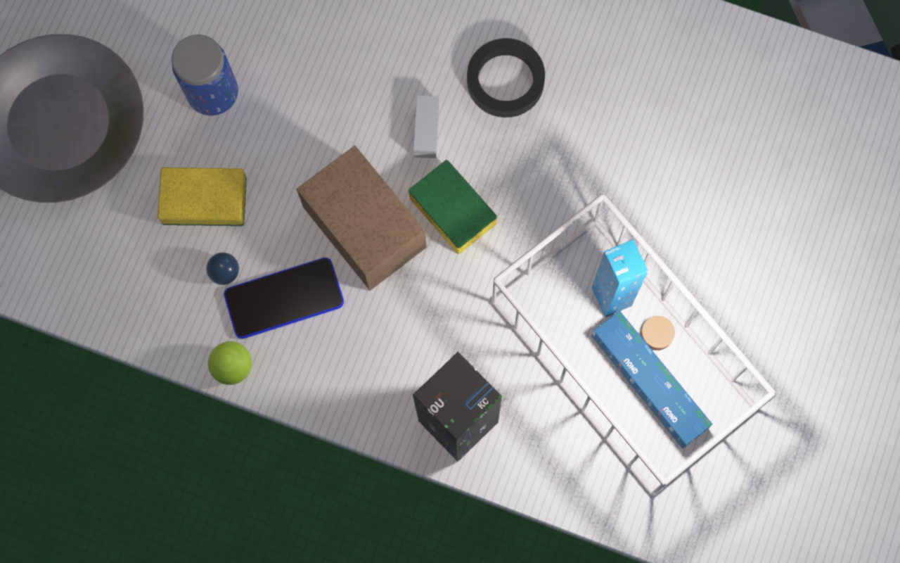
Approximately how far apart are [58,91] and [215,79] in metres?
0.257

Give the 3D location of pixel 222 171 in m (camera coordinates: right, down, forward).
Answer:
(-0.304, -0.147, 1.946)

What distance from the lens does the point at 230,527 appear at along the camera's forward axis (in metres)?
2.505

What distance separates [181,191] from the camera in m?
1.940

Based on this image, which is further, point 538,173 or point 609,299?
point 538,173

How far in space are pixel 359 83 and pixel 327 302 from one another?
0.315 m

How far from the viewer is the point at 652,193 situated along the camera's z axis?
1964 millimetres

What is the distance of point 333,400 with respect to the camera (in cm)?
190.1

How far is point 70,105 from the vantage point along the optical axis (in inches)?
78.77

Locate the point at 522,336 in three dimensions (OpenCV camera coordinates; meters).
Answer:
(0.095, 0.072, 1.910)

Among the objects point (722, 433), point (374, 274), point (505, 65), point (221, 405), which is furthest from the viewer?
point (221, 405)

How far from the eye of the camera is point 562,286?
1935mm

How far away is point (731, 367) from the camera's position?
190.5 cm

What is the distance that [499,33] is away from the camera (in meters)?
2.023

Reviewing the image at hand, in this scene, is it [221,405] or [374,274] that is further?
[221,405]

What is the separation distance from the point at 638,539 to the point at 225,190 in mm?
707

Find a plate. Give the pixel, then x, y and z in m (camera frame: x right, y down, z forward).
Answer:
(65, 117), at (-0.527, -0.224, 1.997)

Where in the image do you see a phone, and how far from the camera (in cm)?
[283, 298], 192.7 cm

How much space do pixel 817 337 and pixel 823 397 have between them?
0.079 meters
